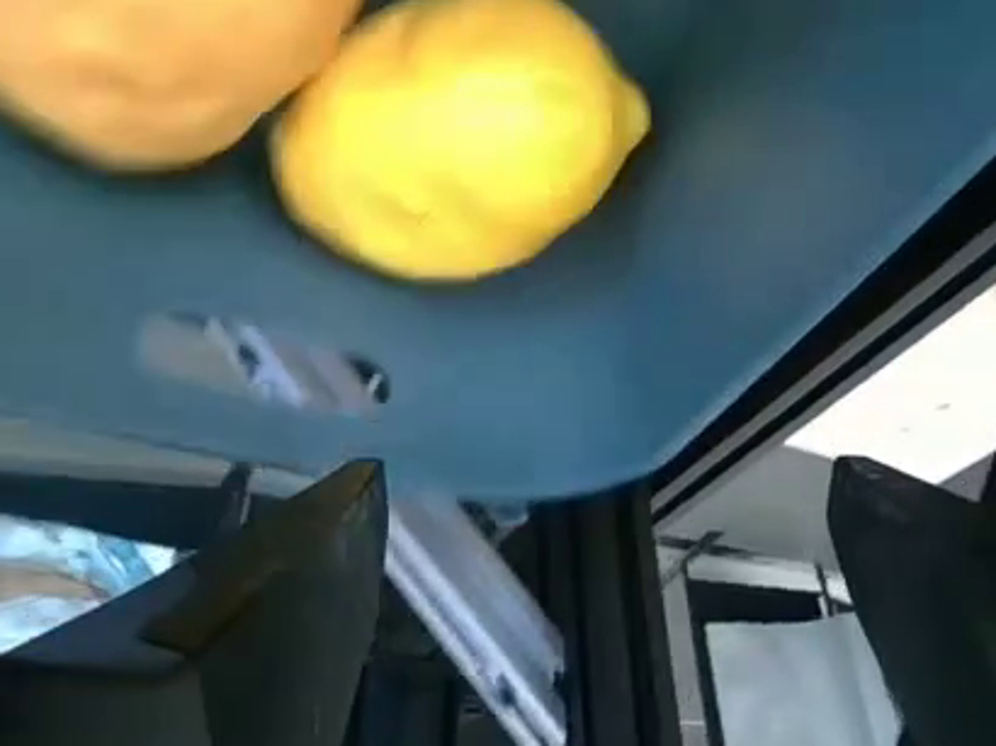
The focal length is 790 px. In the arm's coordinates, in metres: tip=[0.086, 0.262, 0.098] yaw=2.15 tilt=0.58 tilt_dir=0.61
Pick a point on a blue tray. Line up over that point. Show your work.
Blue tray: pixel (732, 207)
Going straight down, the gripper lands at: (599, 188)
Offset right in the picture ≈ 0.025 m
Offset up in the picture ≈ -0.002 m
Picture right, in the arm's axes = (cos(yaw), sin(yaw)) = (cos(2.15), sin(2.15)) = (-0.547, 0.837)
Picture up, in the arm's axes = (-sin(yaw), cos(yaw)) = (-0.837, -0.547)
Move = offset right × picture right + offset up × picture up = 0.025 × (-0.547, 0.837) + (-0.002) × (-0.837, -0.547) = (-0.012, 0.022) m
New position = tip + move = (0.086, 0.262) + (-0.012, 0.022) = (0.074, 0.284) m
Length of the move = √((-0.012)² + 0.022²) = 0.025 m
Lined up already (within 0.02 m)? 0.025 ≥ 0.02, so no
